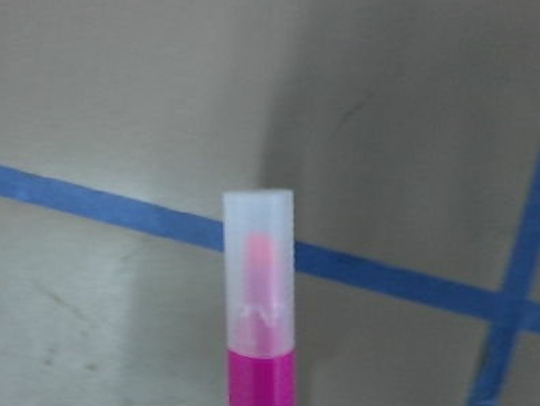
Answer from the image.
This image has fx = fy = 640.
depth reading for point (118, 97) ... 22 centimeters
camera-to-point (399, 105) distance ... 23 centimeters
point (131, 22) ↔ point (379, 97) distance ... 9 centimeters
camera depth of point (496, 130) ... 23 centimeters
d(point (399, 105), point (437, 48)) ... 2 centimeters
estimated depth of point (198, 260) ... 22 centimeters
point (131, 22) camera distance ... 22 centimeters
